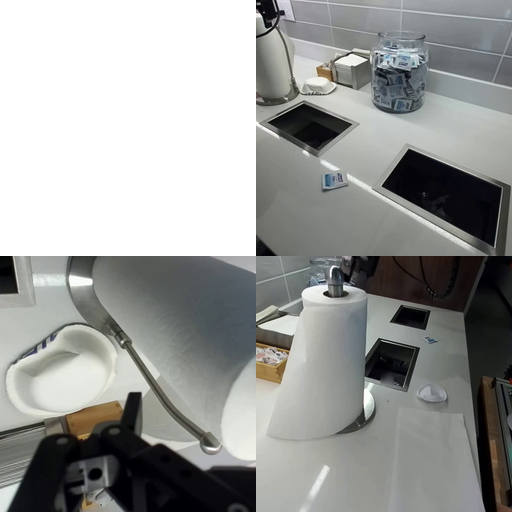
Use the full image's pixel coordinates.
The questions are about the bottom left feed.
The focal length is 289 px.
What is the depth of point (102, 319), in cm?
39.5
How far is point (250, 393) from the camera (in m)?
0.157
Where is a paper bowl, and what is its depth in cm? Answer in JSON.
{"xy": [68, 374], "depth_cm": 38.8}
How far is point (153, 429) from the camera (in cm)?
56.5
